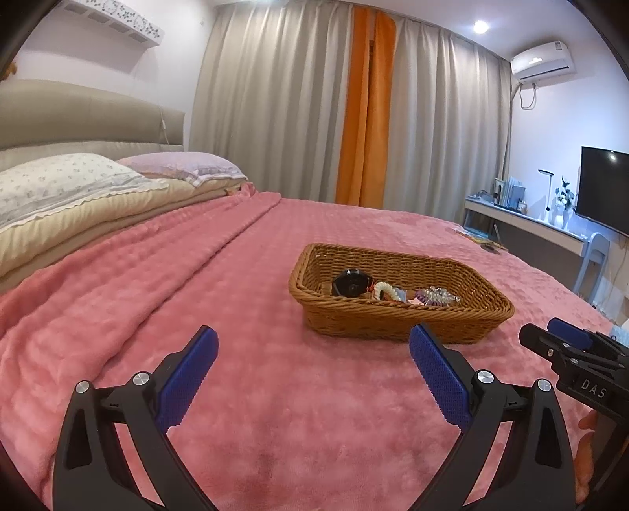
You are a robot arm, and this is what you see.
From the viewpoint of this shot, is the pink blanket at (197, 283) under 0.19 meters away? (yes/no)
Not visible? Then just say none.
No
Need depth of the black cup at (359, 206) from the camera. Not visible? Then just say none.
none
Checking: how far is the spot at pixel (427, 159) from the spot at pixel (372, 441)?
Approximately 2.26 meters
